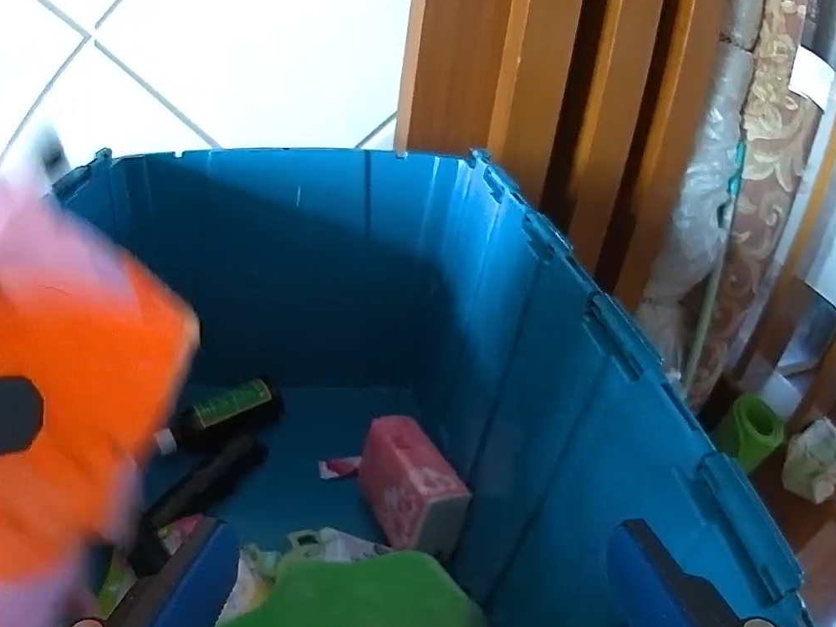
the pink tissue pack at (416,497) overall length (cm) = 12.7
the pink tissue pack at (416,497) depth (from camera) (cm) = 40.0
